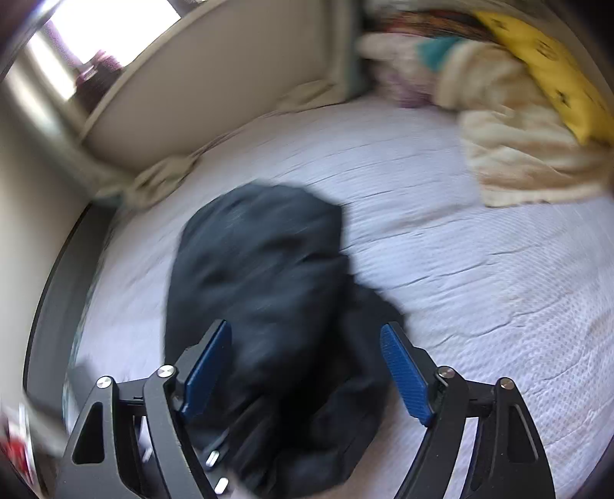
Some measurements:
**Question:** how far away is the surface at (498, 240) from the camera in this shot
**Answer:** 198 millimeters

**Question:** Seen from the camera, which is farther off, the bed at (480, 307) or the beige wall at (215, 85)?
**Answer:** the beige wall

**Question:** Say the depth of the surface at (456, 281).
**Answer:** 205 millimeters

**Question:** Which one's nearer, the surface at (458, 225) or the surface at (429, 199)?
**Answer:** the surface at (458, 225)

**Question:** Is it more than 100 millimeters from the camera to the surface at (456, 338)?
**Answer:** yes

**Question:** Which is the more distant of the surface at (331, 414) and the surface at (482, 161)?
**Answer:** the surface at (482, 161)

